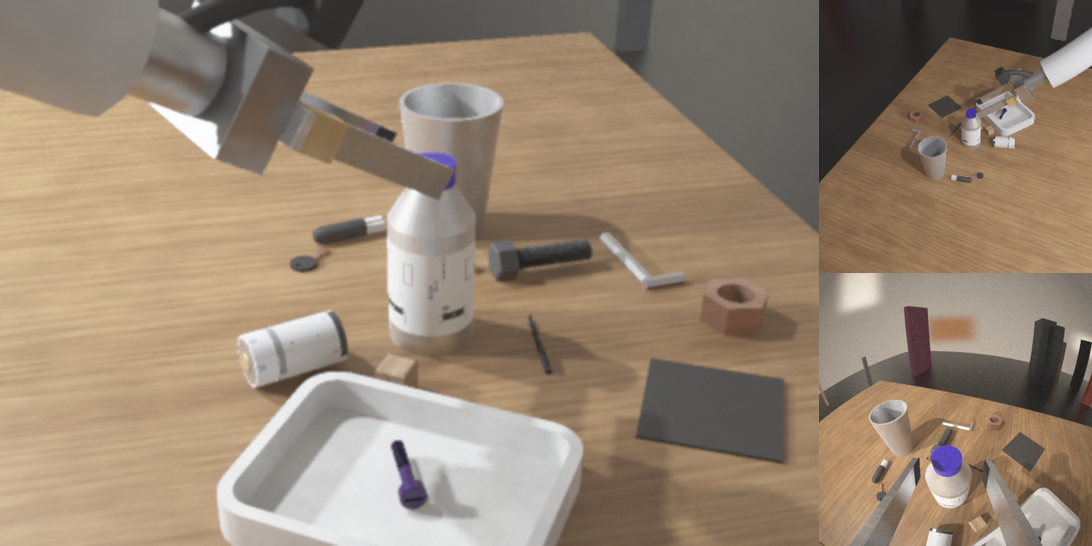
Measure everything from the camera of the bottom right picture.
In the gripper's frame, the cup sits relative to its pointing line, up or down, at 1.2 cm up.
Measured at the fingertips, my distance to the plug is 19.1 cm.
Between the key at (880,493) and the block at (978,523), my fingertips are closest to the block.
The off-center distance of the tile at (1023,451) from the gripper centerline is 16.0 cm right.
